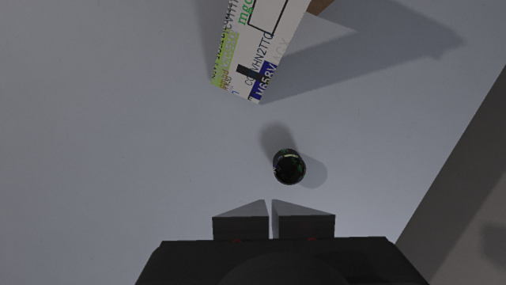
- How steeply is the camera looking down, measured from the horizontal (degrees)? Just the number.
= 75
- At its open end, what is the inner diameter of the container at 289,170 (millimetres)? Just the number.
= 36
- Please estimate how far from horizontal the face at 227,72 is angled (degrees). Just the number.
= 45
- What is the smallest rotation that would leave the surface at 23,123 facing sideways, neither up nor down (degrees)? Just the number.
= 90
